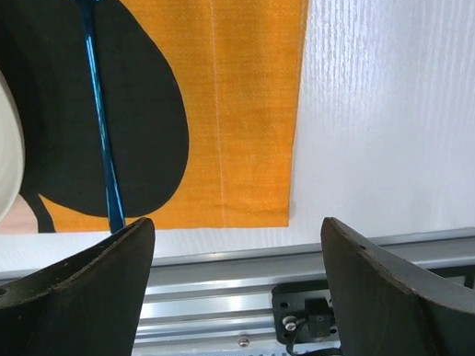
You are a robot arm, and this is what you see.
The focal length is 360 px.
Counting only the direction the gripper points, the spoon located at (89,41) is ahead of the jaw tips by 98 millimetres.
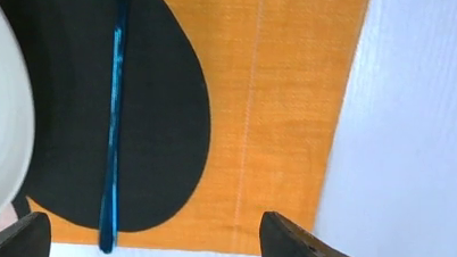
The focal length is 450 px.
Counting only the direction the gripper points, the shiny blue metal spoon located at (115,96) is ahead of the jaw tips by 94 millimetres.
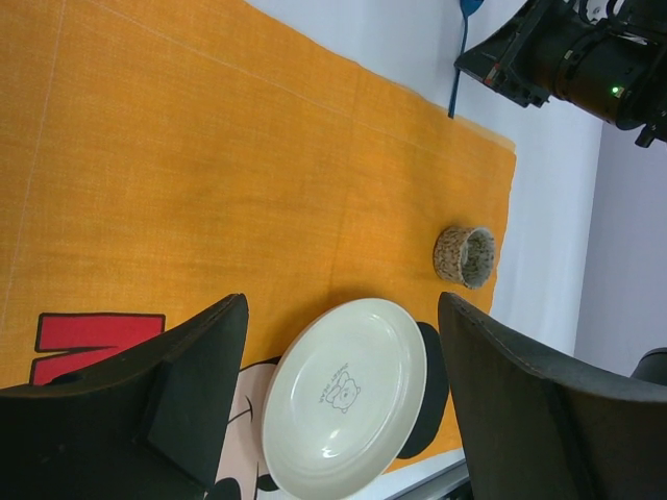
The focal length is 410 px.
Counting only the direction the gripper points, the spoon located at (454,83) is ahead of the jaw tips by 363 millimetres.
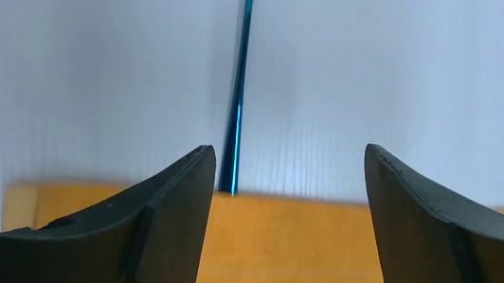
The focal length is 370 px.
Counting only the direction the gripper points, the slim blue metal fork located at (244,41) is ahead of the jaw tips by 92 millimetres.
